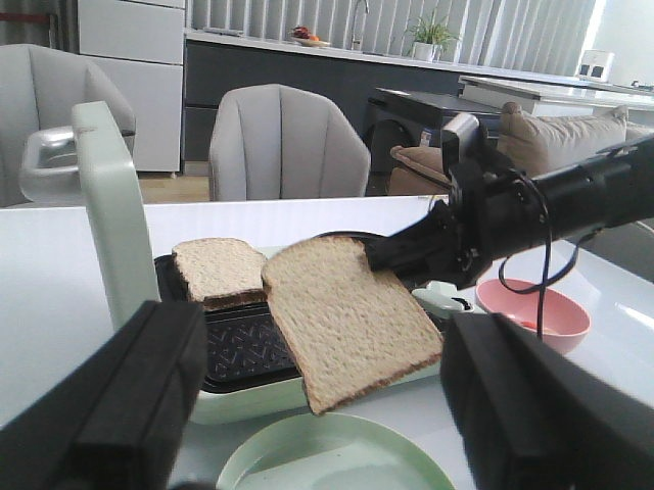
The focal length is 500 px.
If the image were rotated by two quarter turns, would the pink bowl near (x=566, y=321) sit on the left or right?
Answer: left
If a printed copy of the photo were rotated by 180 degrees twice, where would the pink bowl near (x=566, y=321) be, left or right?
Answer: right
